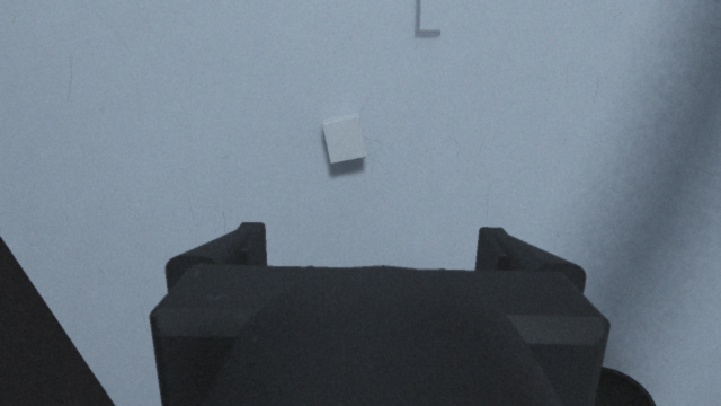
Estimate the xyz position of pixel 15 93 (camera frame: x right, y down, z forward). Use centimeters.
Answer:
(-21.9, -7.0, 27.5)

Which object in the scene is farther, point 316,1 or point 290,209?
point 290,209

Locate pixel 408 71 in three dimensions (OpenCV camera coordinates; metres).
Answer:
(0.031, -0.086, 0.285)

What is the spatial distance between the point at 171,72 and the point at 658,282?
0.393 m

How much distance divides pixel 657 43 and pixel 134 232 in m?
0.380

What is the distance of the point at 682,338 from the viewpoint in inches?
14.35

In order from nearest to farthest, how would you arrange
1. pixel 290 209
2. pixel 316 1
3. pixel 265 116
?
pixel 316 1 < pixel 265 116 < pixel 290 209

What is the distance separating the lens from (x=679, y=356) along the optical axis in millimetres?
370

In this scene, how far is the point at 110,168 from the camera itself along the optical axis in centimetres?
29.4

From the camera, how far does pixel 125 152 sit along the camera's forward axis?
29.1 centimetres

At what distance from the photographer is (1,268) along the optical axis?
0.621 meters

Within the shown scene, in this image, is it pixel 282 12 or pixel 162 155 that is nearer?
pixel 282 12

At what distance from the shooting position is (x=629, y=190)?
320mm

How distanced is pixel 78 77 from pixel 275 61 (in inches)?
4.91

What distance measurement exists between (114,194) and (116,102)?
6.4cm

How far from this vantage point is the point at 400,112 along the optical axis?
293 mm

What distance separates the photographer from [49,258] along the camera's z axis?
1.022 feet
